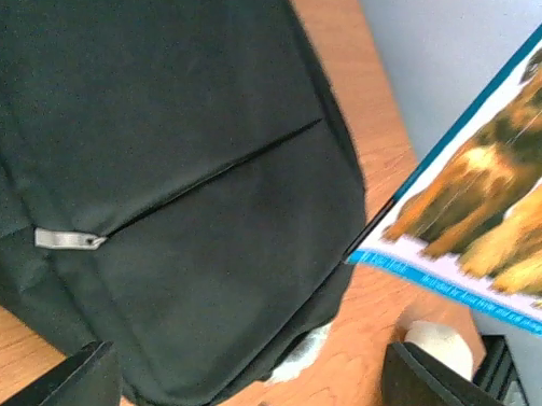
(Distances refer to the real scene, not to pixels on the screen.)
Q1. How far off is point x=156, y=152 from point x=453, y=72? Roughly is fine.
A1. 57 centimeters

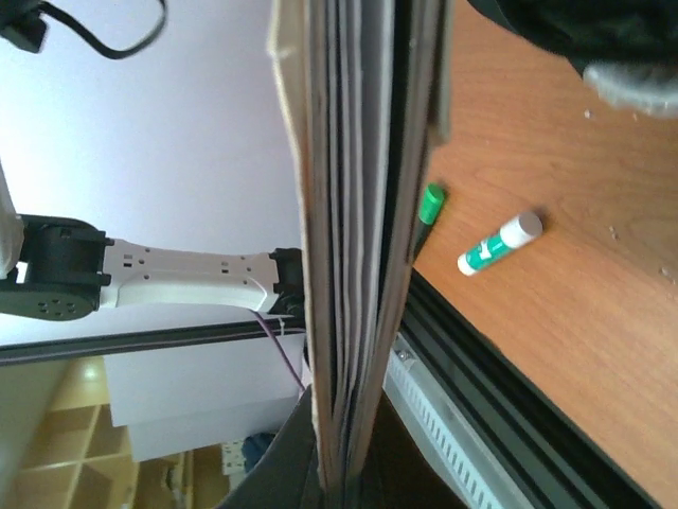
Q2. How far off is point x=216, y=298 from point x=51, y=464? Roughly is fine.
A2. 399 centimeters

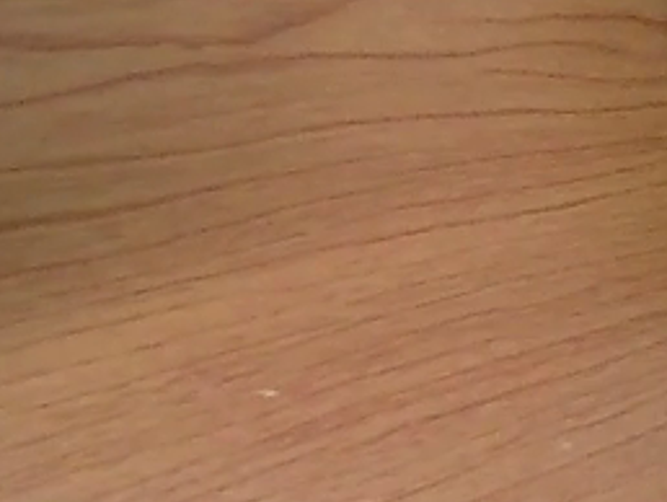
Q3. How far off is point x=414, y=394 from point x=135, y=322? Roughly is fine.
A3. 6 centimeters

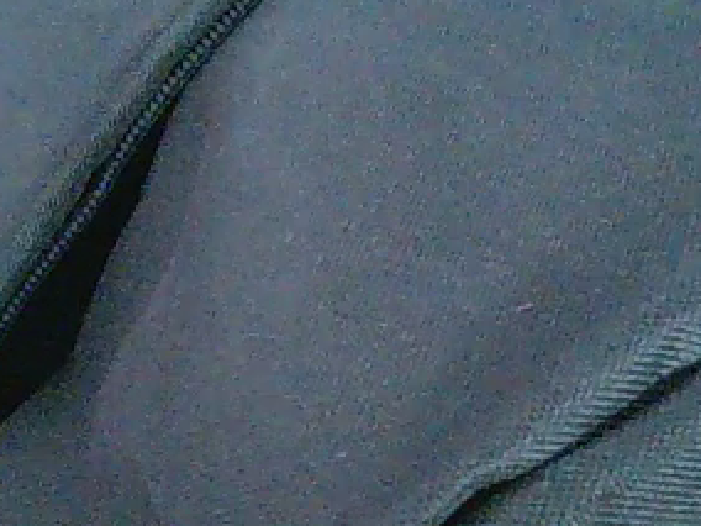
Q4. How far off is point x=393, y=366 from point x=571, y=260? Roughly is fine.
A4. 2 centimeters

